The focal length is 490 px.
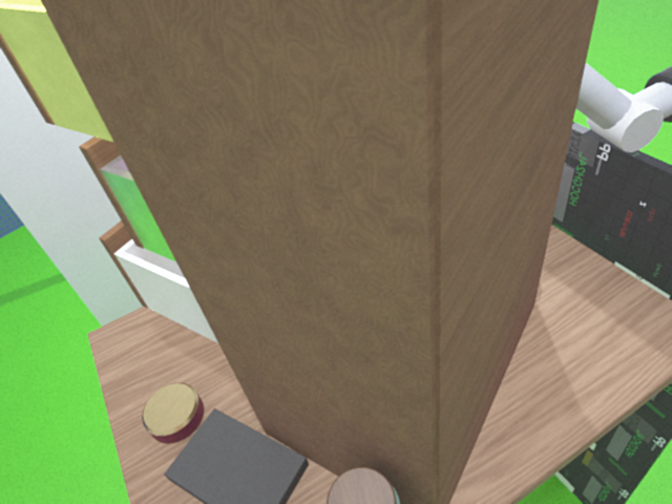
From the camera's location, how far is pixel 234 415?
739 mm

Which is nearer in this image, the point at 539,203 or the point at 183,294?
the point at 539,203

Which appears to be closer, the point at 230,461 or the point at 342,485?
the point at 342,485

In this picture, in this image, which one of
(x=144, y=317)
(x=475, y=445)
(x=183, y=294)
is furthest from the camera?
(x=144, y=317)

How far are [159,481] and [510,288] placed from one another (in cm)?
53.9

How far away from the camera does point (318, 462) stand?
2.162 feet

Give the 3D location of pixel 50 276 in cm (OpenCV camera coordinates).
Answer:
(-142.7, 12.3, 245.8)

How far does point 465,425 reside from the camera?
53.6 centimetres

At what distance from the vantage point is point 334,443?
57.0 centimetres

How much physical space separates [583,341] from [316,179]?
2.074 feet

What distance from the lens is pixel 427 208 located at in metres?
0.245

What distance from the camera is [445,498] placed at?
0.565m

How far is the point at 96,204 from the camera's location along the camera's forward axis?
95.3 cm

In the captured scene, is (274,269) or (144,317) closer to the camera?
(274,269)

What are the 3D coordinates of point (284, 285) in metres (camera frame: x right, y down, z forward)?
(-0.040, 0.026, 0.381)

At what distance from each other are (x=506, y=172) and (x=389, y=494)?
0.332 metres

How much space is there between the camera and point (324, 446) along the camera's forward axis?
0.598 metres

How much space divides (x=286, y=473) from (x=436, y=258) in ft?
1.569

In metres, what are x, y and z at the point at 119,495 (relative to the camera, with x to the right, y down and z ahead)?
(-0.710, 0.796, 1.608)

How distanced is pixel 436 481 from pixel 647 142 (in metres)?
0.545

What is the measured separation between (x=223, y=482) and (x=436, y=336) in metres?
0.455

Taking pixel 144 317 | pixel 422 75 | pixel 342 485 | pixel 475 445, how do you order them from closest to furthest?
1. pixel 422 75
2. pixel 342 485
3. pixel 475 445
4. pixel 144 317

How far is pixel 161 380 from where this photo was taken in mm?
804
